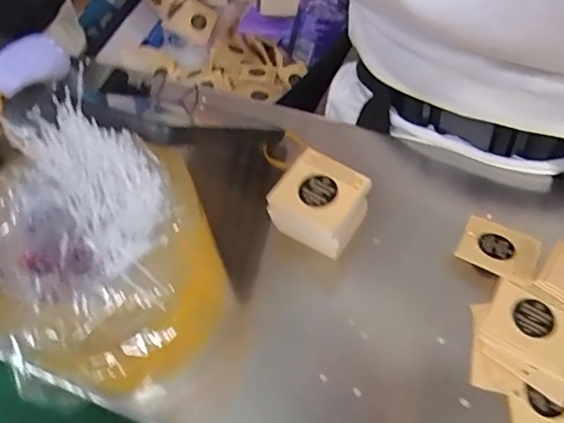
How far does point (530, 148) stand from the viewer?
0.340 meters

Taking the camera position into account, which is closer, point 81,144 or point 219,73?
point 81,144

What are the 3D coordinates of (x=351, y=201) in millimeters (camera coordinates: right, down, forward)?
(40, -6, 299)

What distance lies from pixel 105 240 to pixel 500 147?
0.860ft

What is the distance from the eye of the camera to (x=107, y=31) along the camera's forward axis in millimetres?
689

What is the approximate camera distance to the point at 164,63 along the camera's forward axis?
69.6 centimetres

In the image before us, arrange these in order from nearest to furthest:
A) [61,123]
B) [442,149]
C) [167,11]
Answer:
1. [61,123]
2. [442,149]
3. [167,11]

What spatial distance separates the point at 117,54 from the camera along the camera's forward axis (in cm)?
71.4

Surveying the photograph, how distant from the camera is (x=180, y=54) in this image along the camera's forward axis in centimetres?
72.1

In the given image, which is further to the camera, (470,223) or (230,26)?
(230,26)

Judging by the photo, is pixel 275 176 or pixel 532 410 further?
pixel 275 176

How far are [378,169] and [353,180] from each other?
0.118m

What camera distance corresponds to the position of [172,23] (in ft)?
2.413

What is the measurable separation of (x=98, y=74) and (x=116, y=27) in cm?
7.0

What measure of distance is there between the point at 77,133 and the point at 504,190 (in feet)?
0.996

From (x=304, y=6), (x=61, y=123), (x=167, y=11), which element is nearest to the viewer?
(x=61, y=123)

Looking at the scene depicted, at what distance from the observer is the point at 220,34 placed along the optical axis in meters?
0.728

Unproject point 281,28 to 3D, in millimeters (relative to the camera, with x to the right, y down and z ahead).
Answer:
(-1, -246, 683)

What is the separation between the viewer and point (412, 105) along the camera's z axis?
1.218ft

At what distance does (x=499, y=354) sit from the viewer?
0.945ft

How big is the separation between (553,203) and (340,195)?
0.566 ft

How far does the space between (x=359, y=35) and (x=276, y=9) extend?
34.3 centimetres

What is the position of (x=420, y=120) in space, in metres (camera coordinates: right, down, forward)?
(0.100, -0.066, 0.374)
